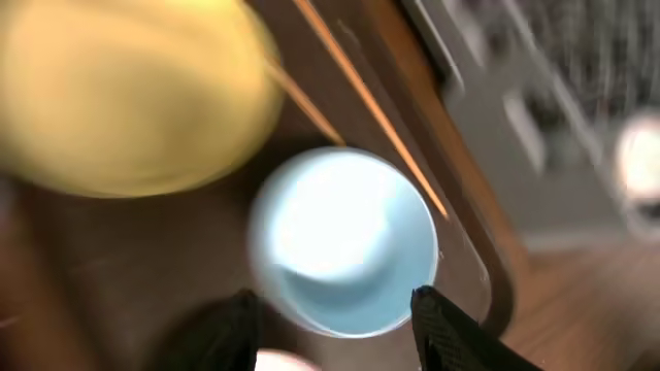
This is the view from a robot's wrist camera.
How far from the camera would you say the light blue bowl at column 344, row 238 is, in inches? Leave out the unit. 10.5
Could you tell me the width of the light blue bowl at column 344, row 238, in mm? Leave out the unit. 142
